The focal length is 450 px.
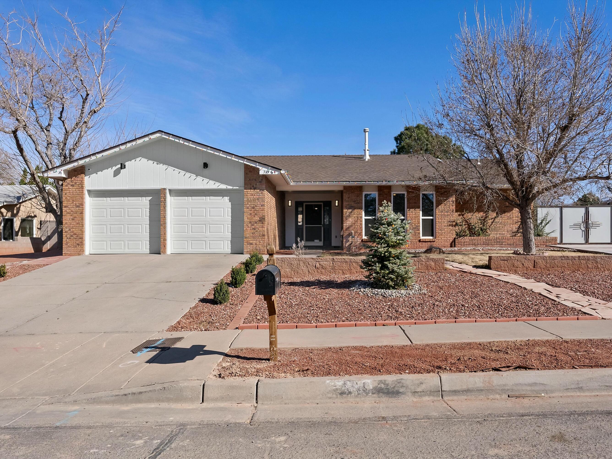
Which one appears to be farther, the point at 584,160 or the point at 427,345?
the point at 584,160

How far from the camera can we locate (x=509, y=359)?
5311 millimetres

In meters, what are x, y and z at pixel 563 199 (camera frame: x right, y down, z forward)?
(7.55, -0.88, 13.03)

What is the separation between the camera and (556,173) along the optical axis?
11.7m

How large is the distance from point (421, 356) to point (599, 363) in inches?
77.4

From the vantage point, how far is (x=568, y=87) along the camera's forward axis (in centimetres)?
1138

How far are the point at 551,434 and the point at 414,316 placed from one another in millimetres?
3886

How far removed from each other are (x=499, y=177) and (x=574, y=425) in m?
10.7

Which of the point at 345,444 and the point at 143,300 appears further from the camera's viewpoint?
the point at 143,300

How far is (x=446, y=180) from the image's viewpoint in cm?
1325

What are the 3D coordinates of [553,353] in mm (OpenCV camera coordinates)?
(3080, 1535, 5525)

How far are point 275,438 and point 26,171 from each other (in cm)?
2455

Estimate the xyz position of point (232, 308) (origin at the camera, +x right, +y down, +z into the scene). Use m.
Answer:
(-1.40, 1.52, 8.55)

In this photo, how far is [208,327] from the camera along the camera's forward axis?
24.6ft

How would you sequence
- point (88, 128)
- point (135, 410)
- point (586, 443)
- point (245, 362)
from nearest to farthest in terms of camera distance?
point (586, 443) < point (135, 410) < point (245, 362) < point (88, 128)

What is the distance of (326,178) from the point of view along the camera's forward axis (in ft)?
59.5

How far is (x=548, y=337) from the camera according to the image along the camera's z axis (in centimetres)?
628

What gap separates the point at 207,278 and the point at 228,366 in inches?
235

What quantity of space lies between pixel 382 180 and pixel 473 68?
6.18m

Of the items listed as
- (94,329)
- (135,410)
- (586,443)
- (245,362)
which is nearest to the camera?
(586,443)

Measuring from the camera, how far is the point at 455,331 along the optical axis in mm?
6769

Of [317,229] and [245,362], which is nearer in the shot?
[245,362]

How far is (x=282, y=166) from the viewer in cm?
2106
